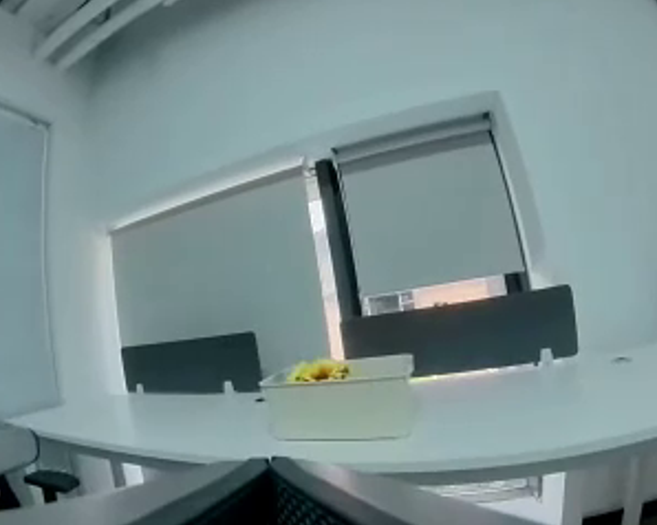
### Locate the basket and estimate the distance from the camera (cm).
(345,400), 68 cm

